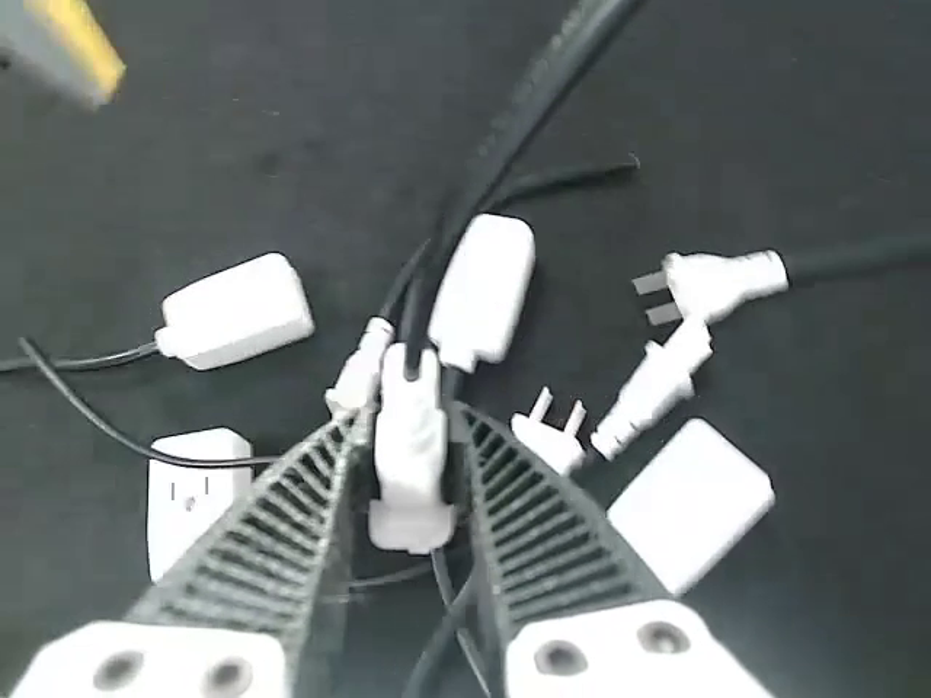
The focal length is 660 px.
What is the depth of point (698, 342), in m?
0.214
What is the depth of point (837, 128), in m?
0.255
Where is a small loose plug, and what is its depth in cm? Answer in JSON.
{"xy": [358, 380], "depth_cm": 22.7}
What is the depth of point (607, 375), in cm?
23.3
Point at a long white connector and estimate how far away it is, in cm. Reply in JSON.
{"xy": [406, 480], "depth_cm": 12.1}
